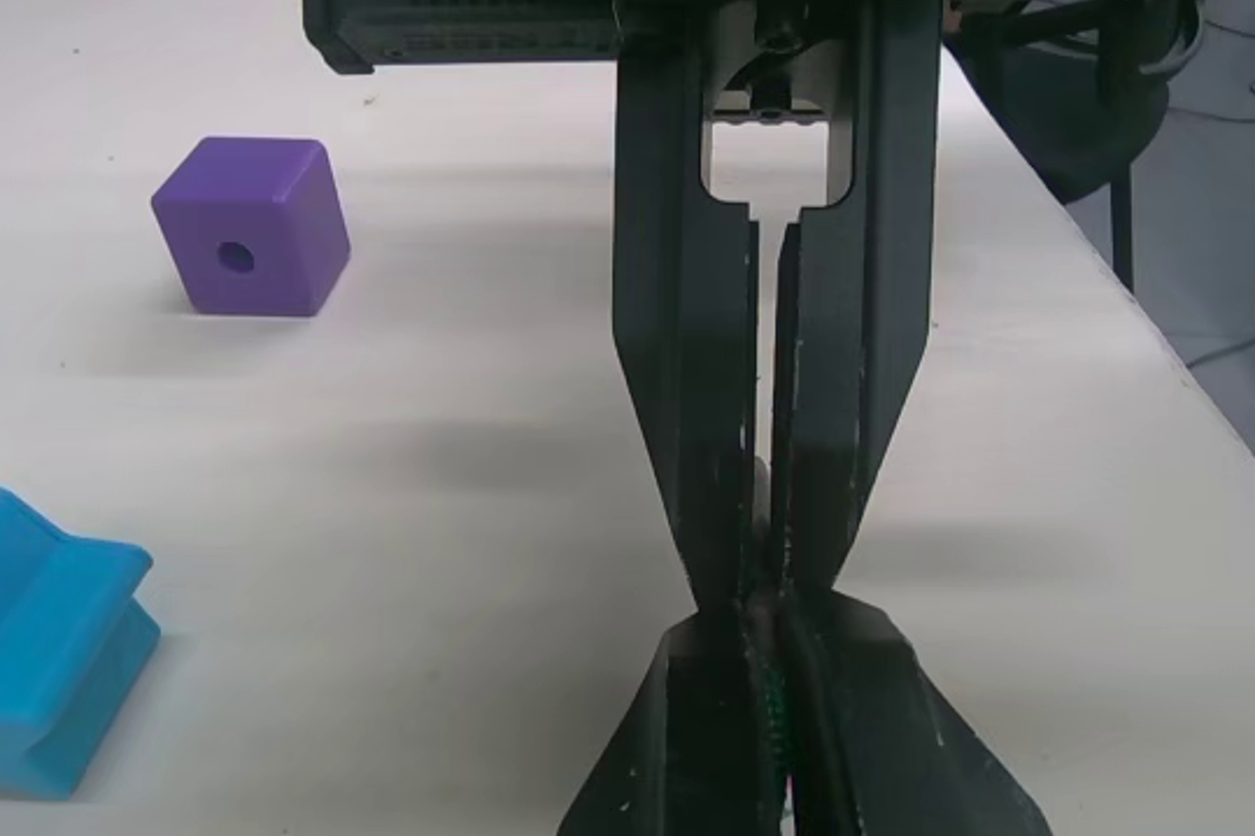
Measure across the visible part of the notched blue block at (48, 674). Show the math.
Actual size ~ 3.5 cm
Opposite edges: (48, 522), (48, 799)
Size in the image = 799 - 522 = 277 px
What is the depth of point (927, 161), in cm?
9.8
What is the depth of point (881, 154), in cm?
9.7
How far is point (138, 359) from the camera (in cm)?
18.4
